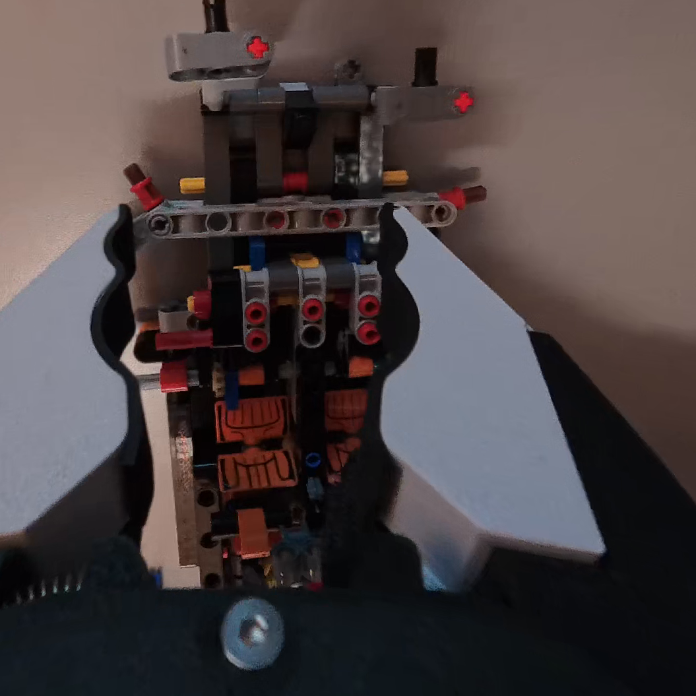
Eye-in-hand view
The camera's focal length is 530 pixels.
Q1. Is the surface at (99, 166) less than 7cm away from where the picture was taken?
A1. no

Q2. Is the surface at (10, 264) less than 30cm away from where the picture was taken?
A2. yes

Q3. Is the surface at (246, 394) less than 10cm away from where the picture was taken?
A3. no

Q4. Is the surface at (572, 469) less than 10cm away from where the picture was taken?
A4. yes

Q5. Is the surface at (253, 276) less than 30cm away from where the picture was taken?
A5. yes

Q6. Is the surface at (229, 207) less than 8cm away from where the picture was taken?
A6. no

